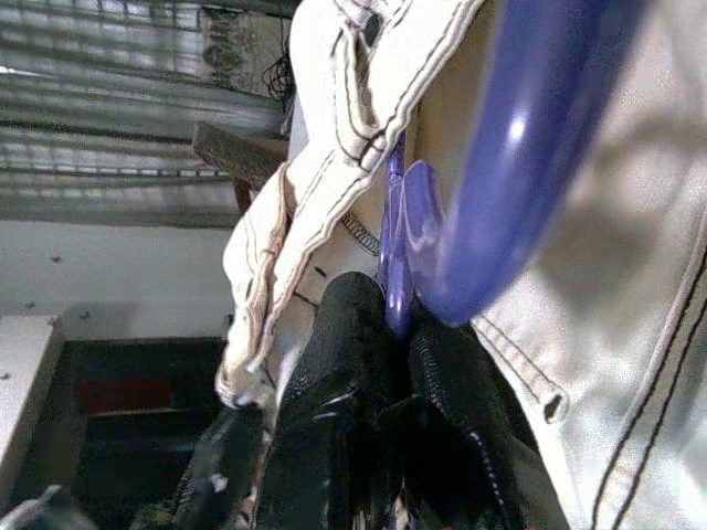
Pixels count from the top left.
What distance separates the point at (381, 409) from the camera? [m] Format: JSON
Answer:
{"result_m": 0.062}
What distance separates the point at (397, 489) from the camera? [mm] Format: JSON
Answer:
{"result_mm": 62}
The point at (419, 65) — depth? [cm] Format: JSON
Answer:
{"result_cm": 9.5}
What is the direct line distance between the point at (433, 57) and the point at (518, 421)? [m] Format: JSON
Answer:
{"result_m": 0.072}
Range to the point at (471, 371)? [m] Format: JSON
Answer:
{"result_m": 0.066}
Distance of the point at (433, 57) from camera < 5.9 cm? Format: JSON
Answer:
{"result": false}
